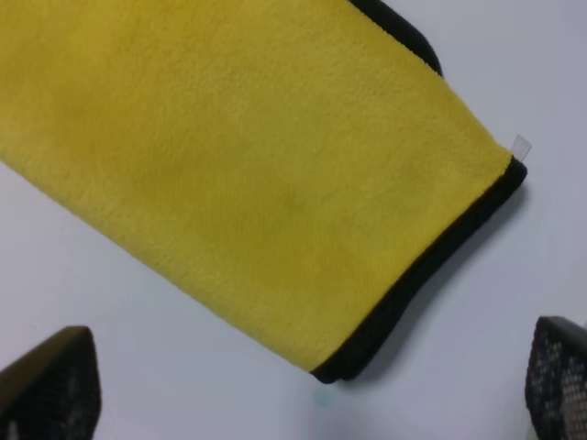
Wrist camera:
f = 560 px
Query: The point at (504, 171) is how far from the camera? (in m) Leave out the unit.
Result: 0.213
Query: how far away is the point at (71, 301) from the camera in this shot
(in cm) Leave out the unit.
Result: 24.7
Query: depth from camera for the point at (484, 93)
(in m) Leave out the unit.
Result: 0.237
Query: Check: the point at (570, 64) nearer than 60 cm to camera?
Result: yep
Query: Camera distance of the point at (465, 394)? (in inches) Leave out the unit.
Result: 9.7
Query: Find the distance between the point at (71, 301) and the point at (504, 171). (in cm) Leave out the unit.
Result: 18.9
